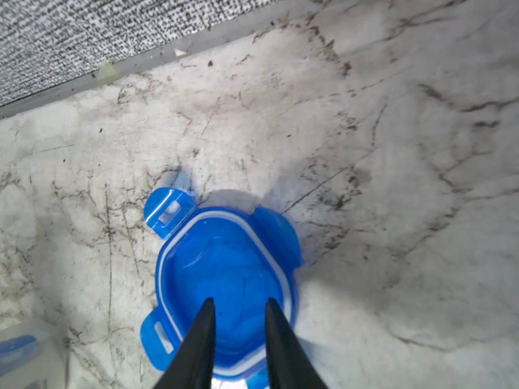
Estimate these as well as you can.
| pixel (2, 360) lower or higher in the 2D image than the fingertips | lower |
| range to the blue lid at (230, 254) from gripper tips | 3 cm |
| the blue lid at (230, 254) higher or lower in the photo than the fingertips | higher |
